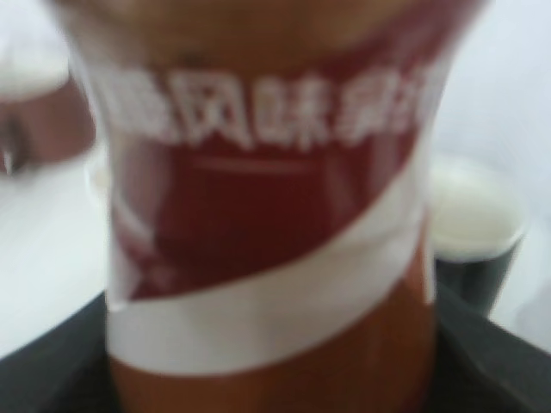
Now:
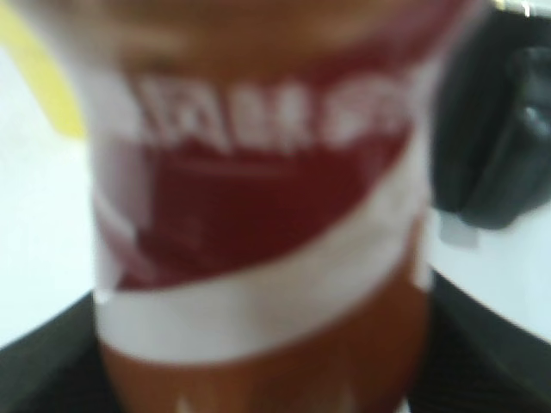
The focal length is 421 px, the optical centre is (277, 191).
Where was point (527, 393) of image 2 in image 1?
on the gripper
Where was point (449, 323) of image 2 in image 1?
on the gripper
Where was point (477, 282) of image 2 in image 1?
out of view
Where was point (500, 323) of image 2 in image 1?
on the gripper
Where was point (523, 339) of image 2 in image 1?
on the gripper
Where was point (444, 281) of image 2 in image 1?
on the gripper
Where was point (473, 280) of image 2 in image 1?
out of view
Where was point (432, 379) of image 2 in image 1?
on the gripper
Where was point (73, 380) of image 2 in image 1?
on the gripper
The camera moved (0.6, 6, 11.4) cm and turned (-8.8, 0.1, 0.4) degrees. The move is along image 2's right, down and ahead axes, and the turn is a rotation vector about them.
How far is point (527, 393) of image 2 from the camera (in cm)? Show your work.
Same point in image 1: it moves with the camera, so can't triangulate
Estimated depth ≈ 5.9 cm
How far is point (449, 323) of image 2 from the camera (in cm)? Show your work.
Same point in image 1: it moves with the camera, so can't triangulate
Estimated depth ≈ 8.3 cm
